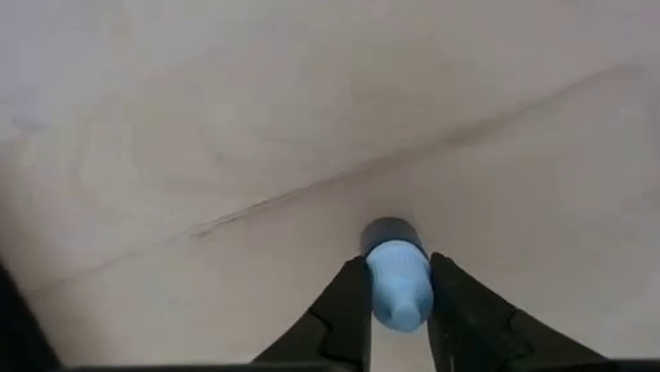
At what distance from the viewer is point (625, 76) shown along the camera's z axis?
11.1 centimetres

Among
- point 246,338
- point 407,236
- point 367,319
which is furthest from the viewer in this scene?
point 246,338

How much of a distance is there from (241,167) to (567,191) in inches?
3.80

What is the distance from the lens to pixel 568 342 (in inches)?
2.38

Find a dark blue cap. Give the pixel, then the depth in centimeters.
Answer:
(393, 234), 10.9 centimeters

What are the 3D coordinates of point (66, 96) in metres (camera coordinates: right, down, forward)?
(-0.078, -0.026, 0.129)

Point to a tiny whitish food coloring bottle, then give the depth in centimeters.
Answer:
[399, 289], 8.9 centimeters

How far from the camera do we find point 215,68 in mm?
123

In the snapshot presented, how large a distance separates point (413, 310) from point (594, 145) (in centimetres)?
7.5

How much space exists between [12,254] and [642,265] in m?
0.20

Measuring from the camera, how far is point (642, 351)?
0.412 feet

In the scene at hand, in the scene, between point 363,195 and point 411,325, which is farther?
point 363,195

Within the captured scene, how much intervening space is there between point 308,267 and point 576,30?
4.01 inches

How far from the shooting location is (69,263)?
0.14 meters

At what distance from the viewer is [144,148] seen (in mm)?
130

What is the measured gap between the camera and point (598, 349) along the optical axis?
0.13 meters

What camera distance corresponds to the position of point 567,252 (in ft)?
0.40

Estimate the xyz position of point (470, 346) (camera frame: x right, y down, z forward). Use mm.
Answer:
(23, 26, 67)

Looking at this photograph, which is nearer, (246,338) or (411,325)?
(411,325)
